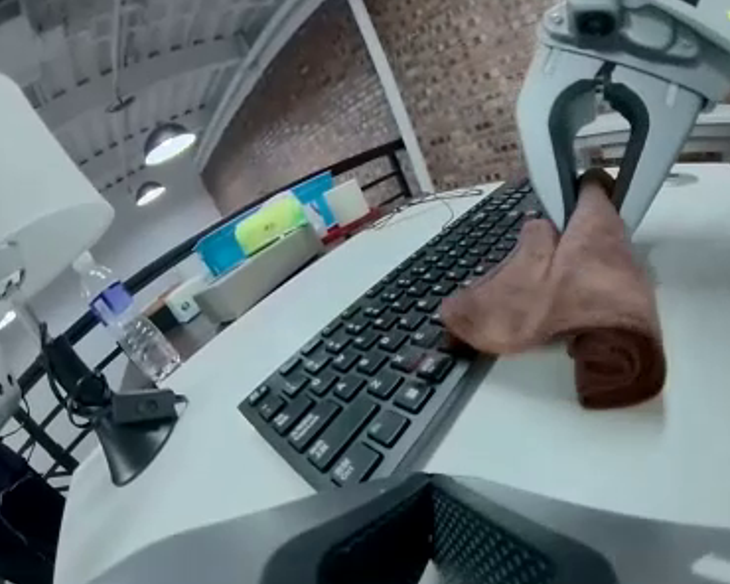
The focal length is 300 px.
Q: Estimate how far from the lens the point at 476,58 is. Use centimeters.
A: Roughly 159.8 centimetres.
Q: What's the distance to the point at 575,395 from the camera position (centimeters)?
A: Close to 10.1 centimetres.
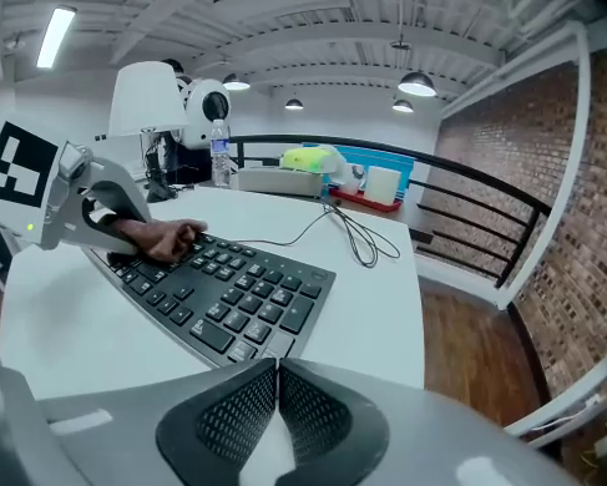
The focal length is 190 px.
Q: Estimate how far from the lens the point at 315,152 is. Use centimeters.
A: Roughly 49.3 centimetres.
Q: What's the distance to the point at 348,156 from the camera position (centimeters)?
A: Close to 58.7 centimetres.
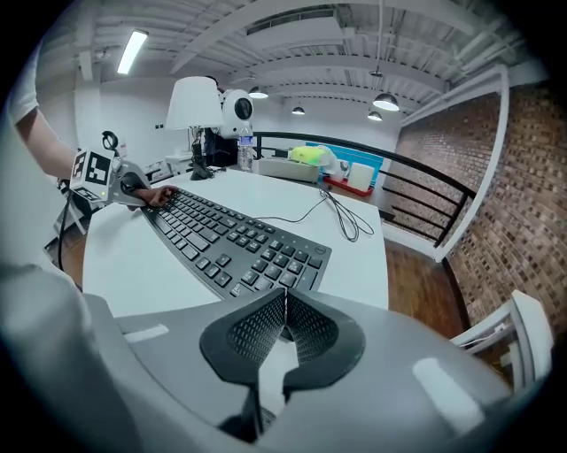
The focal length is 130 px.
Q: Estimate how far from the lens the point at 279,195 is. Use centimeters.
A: Roughly 36.2 centimetres.
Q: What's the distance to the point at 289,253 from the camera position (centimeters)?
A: Close to 16.8 centimetres.
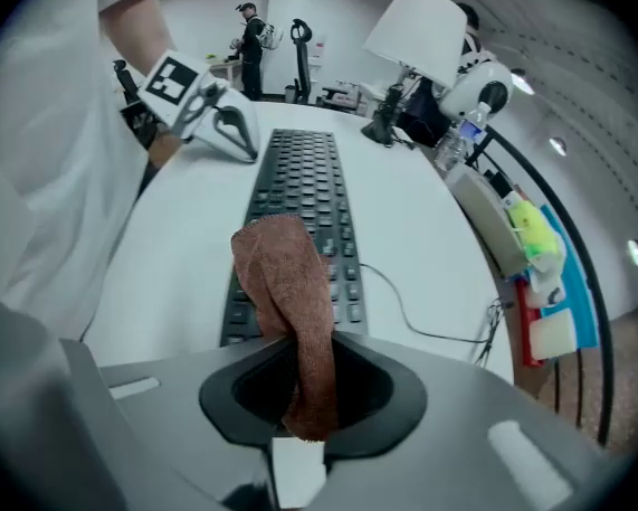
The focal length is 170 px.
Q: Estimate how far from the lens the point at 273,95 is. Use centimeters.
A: Roughly 252.9 centimetres.
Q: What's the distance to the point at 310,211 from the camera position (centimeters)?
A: Close to 18.5 centimetres.
